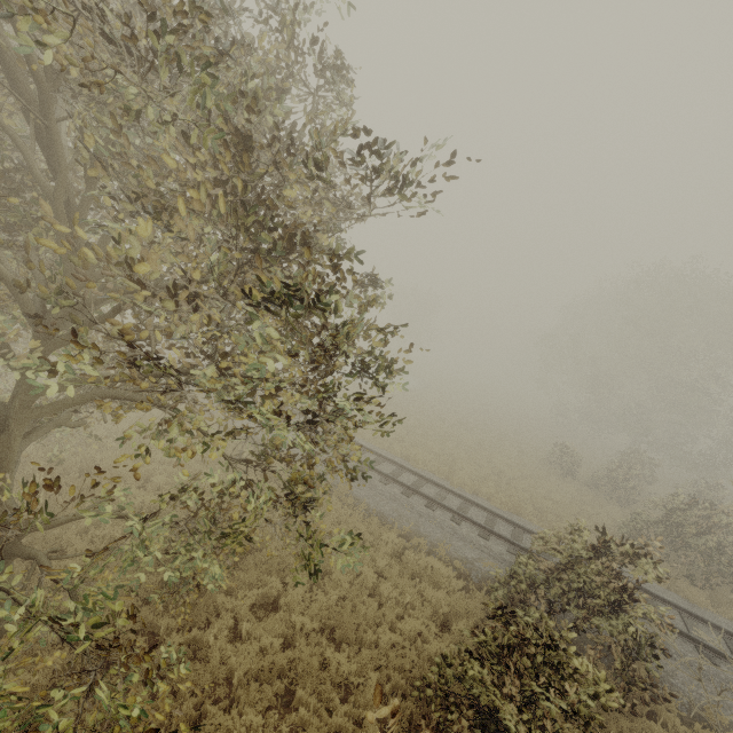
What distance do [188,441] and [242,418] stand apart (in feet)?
1.94

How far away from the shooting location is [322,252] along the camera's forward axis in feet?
12.8

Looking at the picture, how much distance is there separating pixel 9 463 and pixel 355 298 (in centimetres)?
539

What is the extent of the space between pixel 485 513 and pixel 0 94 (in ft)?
54.3

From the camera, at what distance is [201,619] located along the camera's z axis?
707 cm

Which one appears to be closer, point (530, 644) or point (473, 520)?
point (530, 644)

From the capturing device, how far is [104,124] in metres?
4.34

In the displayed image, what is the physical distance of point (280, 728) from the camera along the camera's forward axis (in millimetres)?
6016

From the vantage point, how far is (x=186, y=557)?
20.2ft

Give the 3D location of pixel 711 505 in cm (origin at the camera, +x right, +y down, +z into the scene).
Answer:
(1332, 537, 1413)

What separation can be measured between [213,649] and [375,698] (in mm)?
4877

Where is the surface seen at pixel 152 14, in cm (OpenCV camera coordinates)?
(-149, -245, 255)

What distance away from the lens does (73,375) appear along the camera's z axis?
3.04m

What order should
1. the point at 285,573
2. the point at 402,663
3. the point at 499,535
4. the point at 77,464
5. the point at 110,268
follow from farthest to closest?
the point at 499,535
the point at 77,464
the point at 285,573
the point at 402,663
the point at 110,268

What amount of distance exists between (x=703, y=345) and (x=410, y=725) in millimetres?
32080

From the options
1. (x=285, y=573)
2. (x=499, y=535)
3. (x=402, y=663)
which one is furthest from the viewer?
(x=499, y=535)

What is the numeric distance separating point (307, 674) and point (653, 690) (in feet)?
23.5

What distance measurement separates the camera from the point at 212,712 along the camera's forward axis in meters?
5.74

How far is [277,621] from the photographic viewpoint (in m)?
7.51

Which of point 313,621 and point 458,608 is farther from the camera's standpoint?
point 458,608

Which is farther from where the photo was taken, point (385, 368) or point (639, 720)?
point (639, 720)

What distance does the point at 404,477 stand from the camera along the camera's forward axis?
50.1 ft
